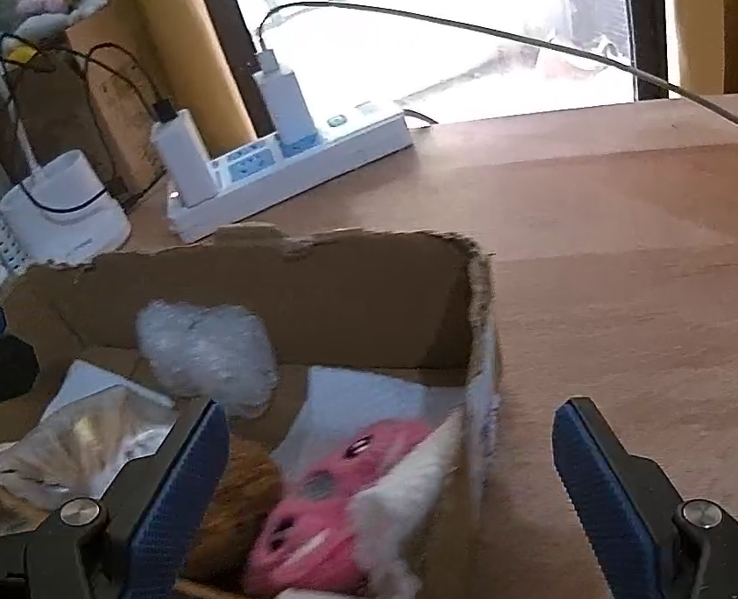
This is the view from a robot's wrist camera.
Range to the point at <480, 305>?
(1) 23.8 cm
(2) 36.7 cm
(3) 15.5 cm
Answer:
3
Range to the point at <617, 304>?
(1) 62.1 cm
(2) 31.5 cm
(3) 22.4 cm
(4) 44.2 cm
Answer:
3
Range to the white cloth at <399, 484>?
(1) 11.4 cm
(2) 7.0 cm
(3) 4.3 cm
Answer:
1
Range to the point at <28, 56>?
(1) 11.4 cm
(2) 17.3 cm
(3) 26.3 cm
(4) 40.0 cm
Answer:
4
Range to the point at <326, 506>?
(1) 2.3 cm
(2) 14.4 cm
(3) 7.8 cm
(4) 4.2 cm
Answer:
2
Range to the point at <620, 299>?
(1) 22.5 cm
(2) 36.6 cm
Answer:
1
